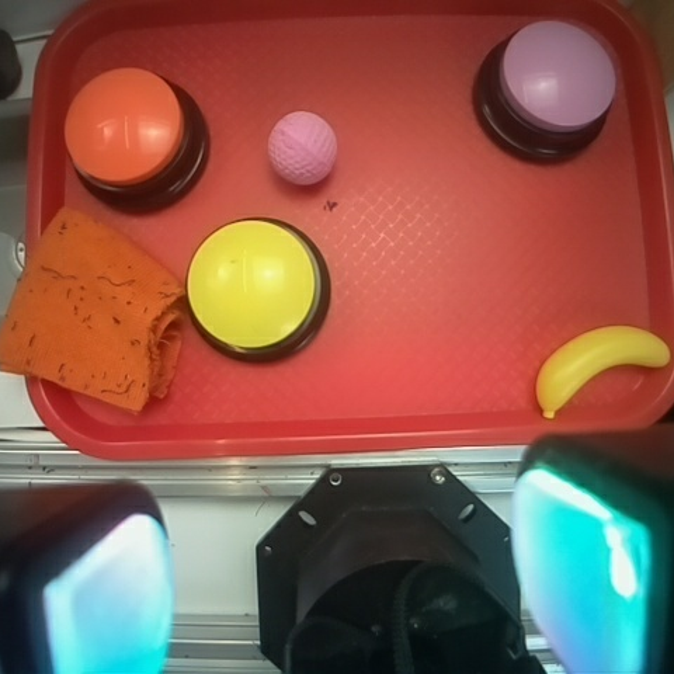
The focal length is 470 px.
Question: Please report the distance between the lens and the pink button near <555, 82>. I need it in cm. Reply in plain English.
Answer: The pink button near <555, 82> is at a depth of 26.0 cm.

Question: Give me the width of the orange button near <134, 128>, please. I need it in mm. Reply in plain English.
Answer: The real width of the orange button near <134, 128> is roughly 70 mm.

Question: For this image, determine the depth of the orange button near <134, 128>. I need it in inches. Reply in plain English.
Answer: The distance from the camera to the orange button near <134, 128> is 10.0 in.

